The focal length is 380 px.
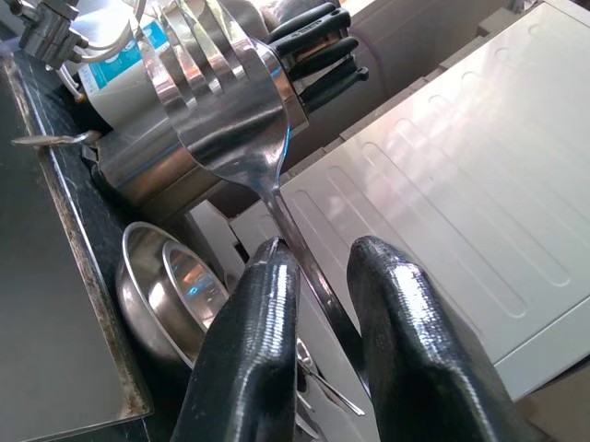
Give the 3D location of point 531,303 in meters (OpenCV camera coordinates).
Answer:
(0.384, 0.138, 0.597)

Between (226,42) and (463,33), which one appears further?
(463,33)

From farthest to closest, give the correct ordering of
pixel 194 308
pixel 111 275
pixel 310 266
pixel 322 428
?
pixel 322 428 > pixel 194 308 > pixel 111 275 > pixel 310 266

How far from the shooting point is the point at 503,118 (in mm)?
724

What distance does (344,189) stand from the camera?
73.8cm

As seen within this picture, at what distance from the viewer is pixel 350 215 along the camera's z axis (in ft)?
2.350

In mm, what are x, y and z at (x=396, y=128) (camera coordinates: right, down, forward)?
(207, -191, 765)

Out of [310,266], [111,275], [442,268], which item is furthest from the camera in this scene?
[442,268]

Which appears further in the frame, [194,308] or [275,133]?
[194,308]

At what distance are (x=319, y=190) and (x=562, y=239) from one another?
439 mm

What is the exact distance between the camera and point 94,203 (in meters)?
0.356

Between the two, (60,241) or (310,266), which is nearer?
(310,266)

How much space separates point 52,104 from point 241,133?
40.7 centimetres

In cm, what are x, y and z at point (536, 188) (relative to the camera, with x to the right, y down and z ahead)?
(43.8, -5.7, 66.5)

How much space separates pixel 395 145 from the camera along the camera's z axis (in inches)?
29.61

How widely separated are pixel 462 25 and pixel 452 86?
14.7cm

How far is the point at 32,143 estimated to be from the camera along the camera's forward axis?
339 millimetres

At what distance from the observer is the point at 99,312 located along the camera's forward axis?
0.268 m

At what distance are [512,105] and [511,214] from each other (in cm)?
23.4

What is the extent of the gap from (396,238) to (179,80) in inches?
23.78

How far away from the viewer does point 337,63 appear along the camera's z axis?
45.1 cm

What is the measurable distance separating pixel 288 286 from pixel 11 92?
1.472 feet

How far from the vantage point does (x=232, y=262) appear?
2.310 ft
